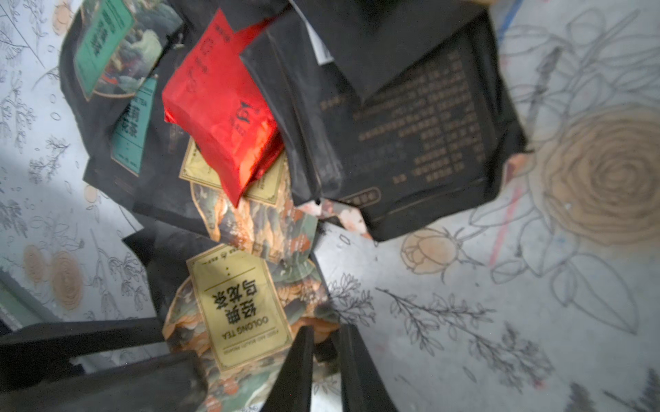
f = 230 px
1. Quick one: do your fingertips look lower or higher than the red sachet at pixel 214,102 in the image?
Lower.
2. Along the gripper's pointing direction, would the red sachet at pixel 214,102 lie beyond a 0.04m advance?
No.
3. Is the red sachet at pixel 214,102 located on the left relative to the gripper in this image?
Yes.
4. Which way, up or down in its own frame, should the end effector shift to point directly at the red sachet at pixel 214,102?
Up.
